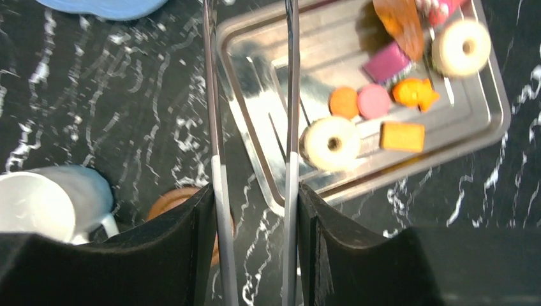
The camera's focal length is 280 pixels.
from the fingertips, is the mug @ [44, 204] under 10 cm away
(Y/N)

N.

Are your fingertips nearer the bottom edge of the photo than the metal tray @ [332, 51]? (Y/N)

Y.

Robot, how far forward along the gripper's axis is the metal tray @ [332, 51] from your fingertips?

~9.7 in.

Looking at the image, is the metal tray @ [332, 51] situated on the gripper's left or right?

Right.

